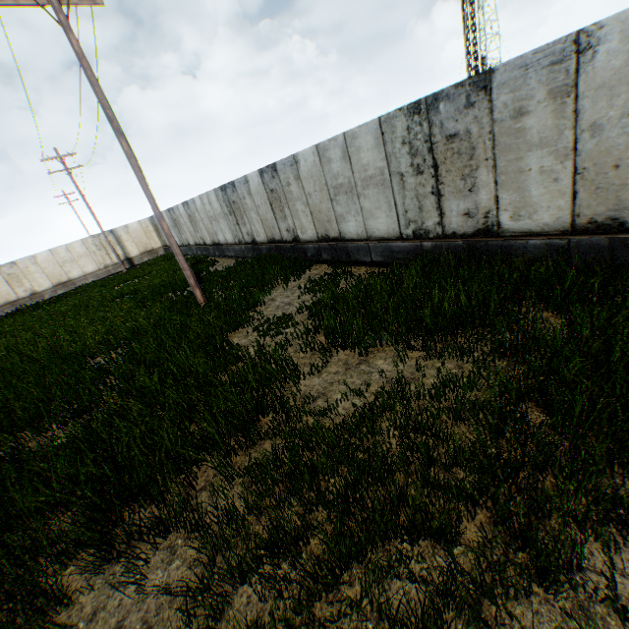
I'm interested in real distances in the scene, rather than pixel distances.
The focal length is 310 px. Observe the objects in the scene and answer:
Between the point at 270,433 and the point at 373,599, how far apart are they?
7.90 feet

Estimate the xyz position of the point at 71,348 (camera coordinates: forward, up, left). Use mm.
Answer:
(10148, -1094, 7849)

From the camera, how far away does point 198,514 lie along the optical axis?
3508 mm

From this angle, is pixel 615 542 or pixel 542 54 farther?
pixel 542 54

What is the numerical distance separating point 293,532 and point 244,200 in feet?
44.0

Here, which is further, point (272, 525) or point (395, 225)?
point (395, 225)

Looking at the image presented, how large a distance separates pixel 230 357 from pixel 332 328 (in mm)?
2232

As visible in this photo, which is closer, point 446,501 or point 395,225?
point 446,501

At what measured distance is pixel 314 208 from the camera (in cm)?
1061

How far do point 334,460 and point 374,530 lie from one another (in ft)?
2.68

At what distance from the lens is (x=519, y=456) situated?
3078 millimetres

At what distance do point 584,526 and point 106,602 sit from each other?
14.5 feet

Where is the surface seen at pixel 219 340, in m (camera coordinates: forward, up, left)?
(7.48, -0.62, 2.26)

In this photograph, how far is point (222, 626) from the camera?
8.89 feet

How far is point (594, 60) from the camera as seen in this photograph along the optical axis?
443 centimetres

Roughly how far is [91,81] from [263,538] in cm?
1096

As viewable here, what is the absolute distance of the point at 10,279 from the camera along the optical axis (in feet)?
82.4

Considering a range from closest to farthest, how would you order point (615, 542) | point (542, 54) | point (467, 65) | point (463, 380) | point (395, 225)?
point (615, 542) → point (463, 380) → point (542, 54) → point (395, 225) → point (467, 65)

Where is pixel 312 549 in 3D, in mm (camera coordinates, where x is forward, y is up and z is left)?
(2867, -2146, 22)

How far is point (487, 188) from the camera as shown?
6250 mm

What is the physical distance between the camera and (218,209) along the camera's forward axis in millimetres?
16672

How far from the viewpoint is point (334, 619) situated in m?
2.43

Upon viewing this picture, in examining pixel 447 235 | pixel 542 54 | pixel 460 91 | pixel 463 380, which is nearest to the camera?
pixel 463 380
